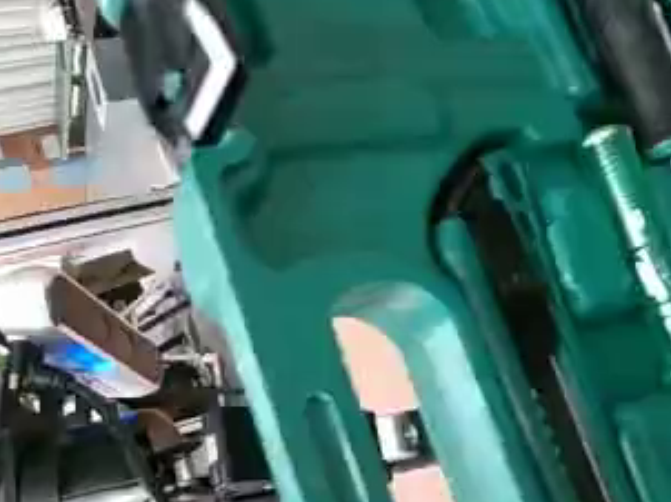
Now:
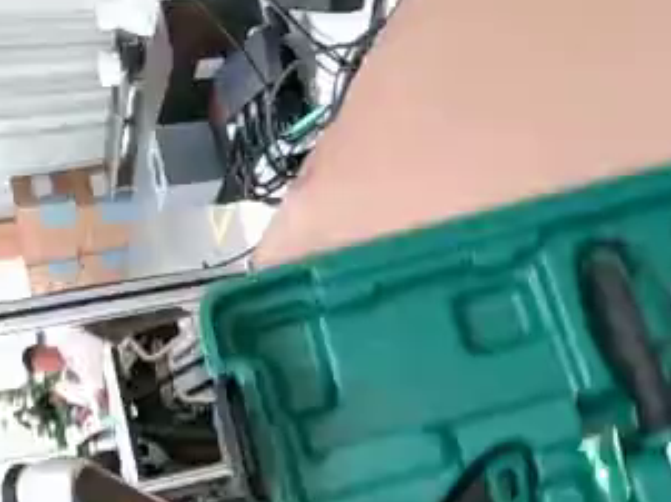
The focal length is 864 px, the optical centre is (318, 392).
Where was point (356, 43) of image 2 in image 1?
out of view
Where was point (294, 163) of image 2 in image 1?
hidden
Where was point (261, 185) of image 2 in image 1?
hidden
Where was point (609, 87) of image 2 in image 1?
out of view
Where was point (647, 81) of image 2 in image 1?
out of view
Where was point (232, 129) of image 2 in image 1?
hidden
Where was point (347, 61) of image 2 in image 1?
out of view
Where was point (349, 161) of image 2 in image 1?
hidden
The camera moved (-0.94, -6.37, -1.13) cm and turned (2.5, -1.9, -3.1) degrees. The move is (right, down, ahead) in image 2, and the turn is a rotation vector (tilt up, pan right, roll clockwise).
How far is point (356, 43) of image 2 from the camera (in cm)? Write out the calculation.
Same point in image 1: out of view, so can't triangulate
Depth by eye: about 82.3 cm
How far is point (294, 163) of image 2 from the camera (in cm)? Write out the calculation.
Same point in image 1: hidden, so can't triangulate
Depth by eye: about 102.7 cm
